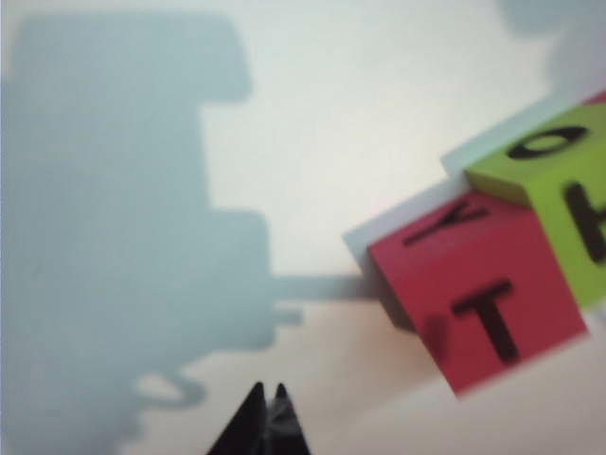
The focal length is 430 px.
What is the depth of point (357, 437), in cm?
20.9
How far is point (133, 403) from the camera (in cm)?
20.0
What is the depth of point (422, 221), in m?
0.174
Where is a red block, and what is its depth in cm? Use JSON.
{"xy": [474, 275], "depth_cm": 14.1}
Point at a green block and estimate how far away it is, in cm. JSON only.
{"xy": [550, 171], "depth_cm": 13.1}
